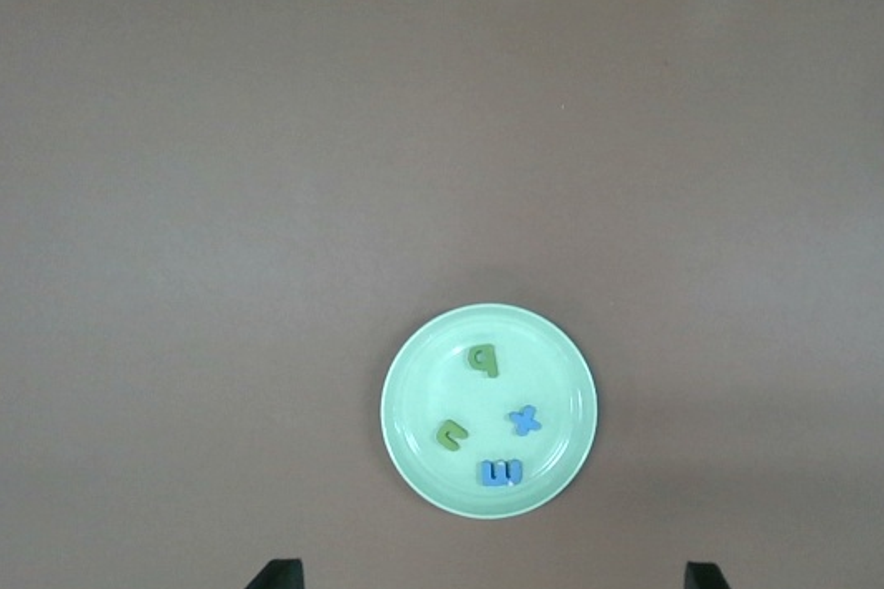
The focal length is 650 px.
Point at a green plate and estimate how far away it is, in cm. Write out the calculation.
Position in the image: (490, 410)
Edge pixels: (382, 411), (596, 411)
Size in pixels = 596 − 382 = 214 px
Physical size ≈ 19.8 cm
Distance = focal length × physical size ÷ size in pixels = 650 × 19.8 ÷ 214 = 60.1 cm
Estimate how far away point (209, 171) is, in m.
0.587
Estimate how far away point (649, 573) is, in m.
0.641
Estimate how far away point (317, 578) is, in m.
0.612
